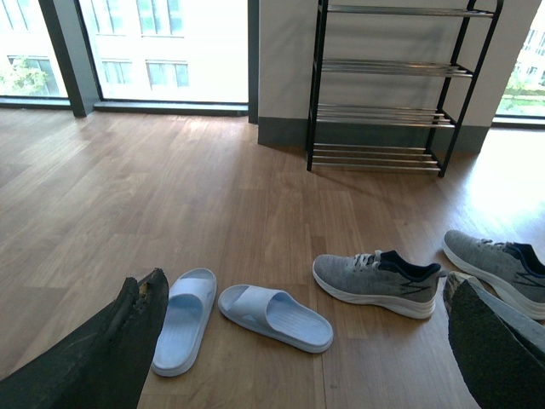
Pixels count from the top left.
I'm curious how wide the slides is. [centimetres] Reply in plain English.
A grasp on the slides requires a jaw opening of about 9.2 centimetres.
What size is the slides along its longest edge? [centimetres] Reply in plain English.
From one end to the other, the slides are roughly 24.1 centimetres.
The slides are how far from the camera? [centimetres] Reply in plain English.
The scene depth at the slides is 66.1 centimetres.
